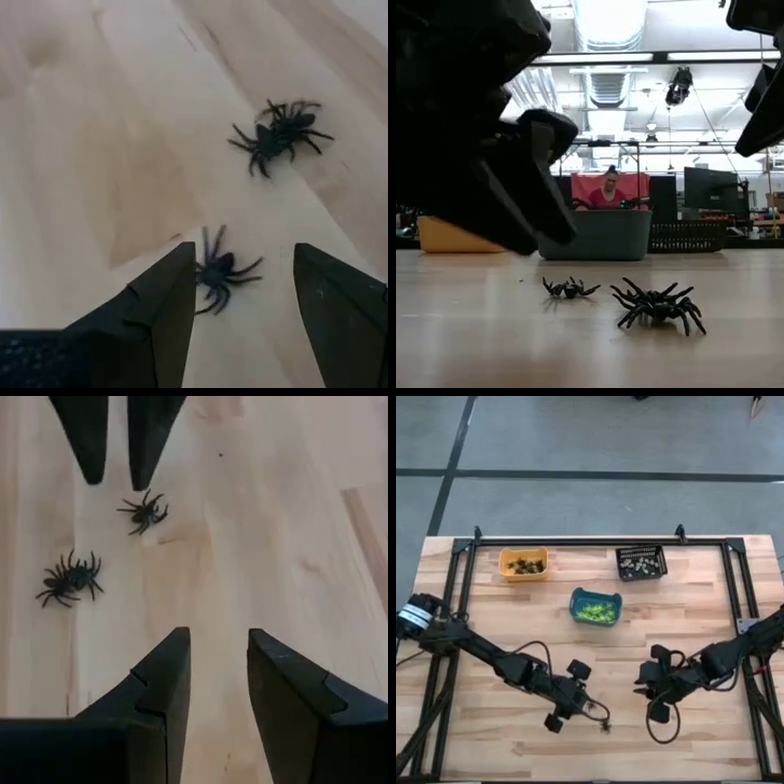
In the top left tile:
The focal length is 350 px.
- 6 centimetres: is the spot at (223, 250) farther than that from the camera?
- Yes
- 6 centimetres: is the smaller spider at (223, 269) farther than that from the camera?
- Yes
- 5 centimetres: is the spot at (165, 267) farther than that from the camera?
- Yes
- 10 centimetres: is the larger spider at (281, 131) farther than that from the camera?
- Yes
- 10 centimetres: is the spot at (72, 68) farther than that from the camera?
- Yes
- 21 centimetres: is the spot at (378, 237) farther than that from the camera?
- No
